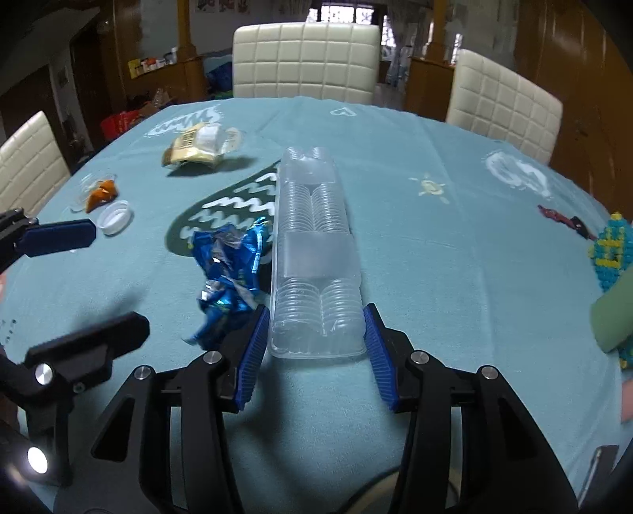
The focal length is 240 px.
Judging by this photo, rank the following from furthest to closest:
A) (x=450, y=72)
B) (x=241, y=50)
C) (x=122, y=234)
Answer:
(x=450, y=72), (x=241, y=50), (x=122, y=234)

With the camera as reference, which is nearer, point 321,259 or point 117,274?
point 321,259

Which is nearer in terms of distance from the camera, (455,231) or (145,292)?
(145,292)

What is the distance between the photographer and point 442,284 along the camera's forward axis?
0.153 metres

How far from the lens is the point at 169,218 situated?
0.621 ft

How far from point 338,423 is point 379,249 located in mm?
118

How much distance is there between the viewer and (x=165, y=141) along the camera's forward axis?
1.008ft

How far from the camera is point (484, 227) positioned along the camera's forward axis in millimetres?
195

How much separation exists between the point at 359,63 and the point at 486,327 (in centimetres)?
61.4

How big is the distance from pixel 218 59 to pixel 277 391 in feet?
10.002

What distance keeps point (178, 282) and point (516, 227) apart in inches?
12.66

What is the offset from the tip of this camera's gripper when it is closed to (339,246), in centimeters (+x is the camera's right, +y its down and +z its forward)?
(1.1, -4.0, 0.1)

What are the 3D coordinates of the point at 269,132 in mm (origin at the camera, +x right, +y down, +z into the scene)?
(-65, -168, 304)

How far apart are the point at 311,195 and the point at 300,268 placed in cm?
6.2

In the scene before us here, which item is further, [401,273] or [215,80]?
[215,80]

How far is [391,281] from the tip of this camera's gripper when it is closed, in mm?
57

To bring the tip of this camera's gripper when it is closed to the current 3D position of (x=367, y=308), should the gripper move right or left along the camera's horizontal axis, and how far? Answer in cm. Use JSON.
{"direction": "right", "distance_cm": 2.3}

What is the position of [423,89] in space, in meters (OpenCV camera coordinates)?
(0.765, -1.167, 1.317)

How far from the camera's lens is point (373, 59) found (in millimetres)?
444

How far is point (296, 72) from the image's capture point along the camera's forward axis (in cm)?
51.0

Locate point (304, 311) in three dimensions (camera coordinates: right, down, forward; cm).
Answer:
(-0.5, 2.6, 10.8)

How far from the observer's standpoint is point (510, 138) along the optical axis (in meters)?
0.465

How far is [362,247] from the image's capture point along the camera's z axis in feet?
0.569

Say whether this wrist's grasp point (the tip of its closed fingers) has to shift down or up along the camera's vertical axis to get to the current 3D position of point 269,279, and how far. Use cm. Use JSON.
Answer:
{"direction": "up", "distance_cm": 2.0}

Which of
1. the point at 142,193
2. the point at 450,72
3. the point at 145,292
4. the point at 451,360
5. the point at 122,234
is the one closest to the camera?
the point at 451,360

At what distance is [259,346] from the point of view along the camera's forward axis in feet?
0.310

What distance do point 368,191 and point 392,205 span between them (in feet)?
0.086
